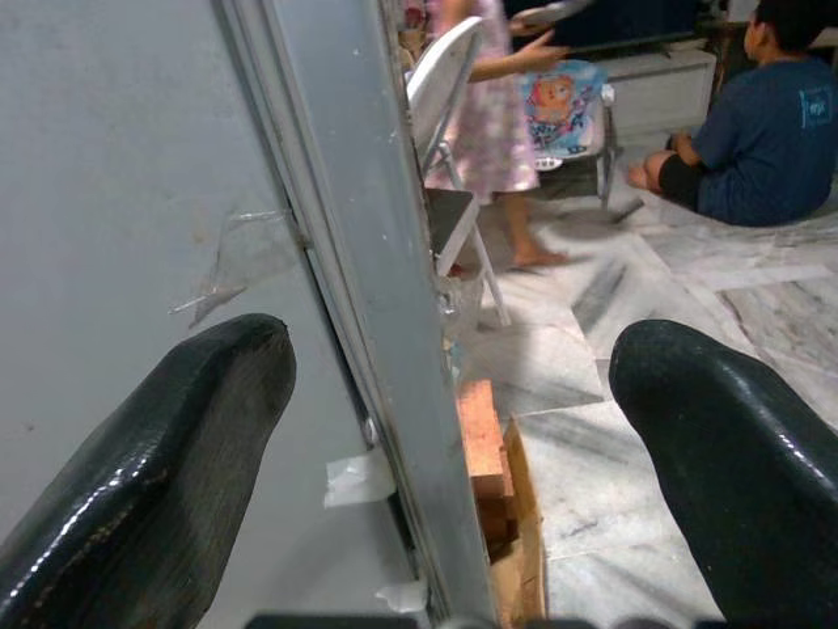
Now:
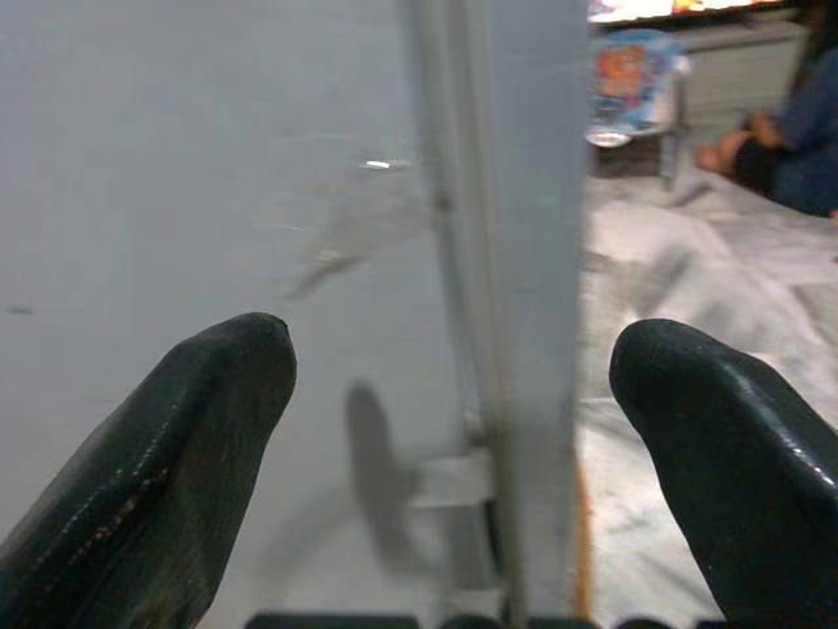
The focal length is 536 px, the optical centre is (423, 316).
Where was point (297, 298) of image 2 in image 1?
hidden
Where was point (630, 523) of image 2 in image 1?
[580, 526]
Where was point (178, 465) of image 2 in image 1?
on the gripper
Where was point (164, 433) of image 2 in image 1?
on the gripper
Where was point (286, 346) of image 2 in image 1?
on the gripper
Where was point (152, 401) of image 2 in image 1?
on the gripper
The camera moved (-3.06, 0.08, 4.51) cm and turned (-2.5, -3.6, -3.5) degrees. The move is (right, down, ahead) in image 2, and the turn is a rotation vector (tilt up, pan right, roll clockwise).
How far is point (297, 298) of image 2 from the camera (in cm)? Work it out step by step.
In image 1: hidden, so can't triangulate
Depth ≈ 18.3 cm
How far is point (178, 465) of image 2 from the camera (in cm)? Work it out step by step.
In image 1: it moves with the camera, so can't triangulate
Depth ≈ 6.3 cm
